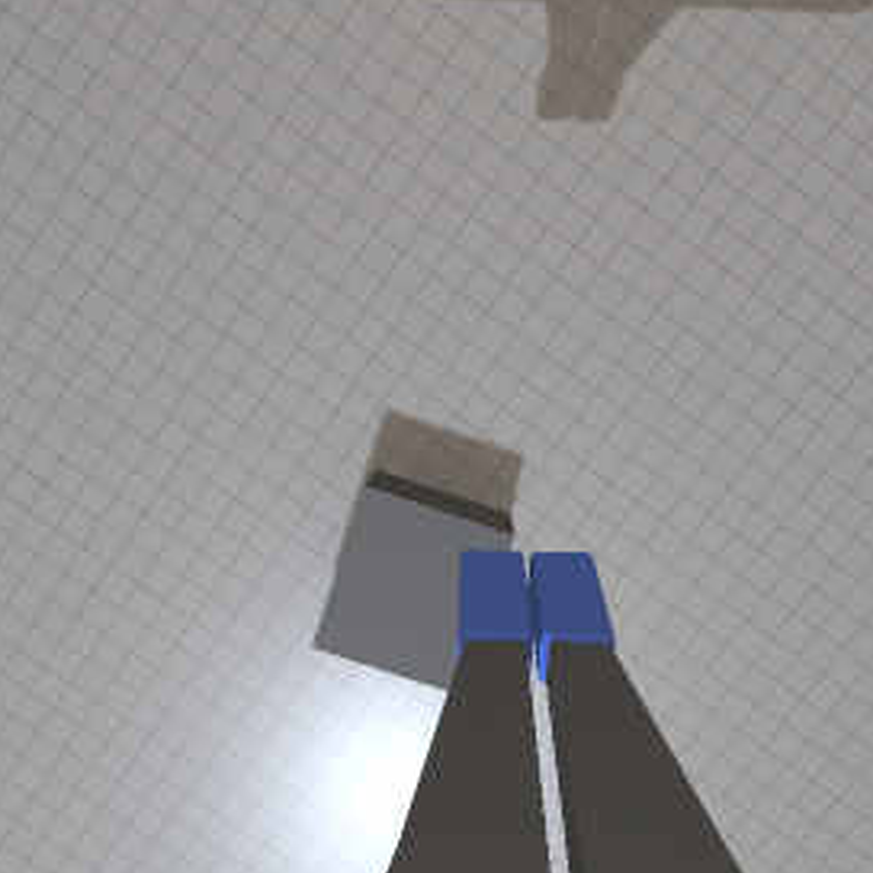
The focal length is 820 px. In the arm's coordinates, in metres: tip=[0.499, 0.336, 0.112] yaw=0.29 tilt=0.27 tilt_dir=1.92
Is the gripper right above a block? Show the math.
Block: pixel (406, 579)
Spot straight below the gripper: (500, 447)
Offset right in the picture ≈ -0.026 m
Offset up in the picture ≈ -0.034 m
Picture right, in the arm's axes = (cos(yaw), sin(yaw)) = (cos(0.29), sin(0.29)) = (0.958, 0.286)
Picture up, in the arm's axes = (-sin(yaw), cos(yaw)) = (-0.286, 0.958)
Move = offset right × picture right + offset up × picture up = -0.026 × (0.958, 0.286) + (-0.034) × (-0.286, 0.958) = (-0.015, -0.040) m
Goal = tip + move = (0.499, 0.336) + (-0.015, -0.040) = (0.484, 0.296) m
Length of the move = √((-0.015)² + (-0.040)²) = 0.043 m
Lined up (within 0.02 m)? 0.043 ≥ 0.02, so no
